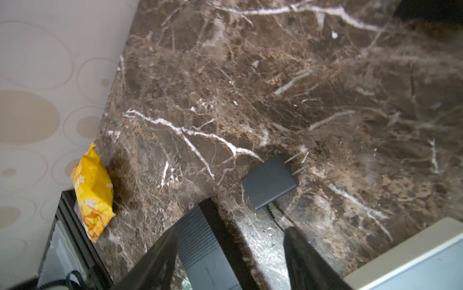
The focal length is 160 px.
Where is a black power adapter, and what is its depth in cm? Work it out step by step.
Position in the image: (269, 184)
Opposite edges: (255, 207), (296, 181)
Apparent size = √((296 - 255)² + (207 - 181)²) = 49 px
Actual size ≈ 4.8 cm
Depth = focal length · actual size / apparent size = 160 · 4.8 / 49 = 15.7 cm
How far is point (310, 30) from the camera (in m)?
0.174
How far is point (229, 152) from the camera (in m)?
0.210
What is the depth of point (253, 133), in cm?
19.7
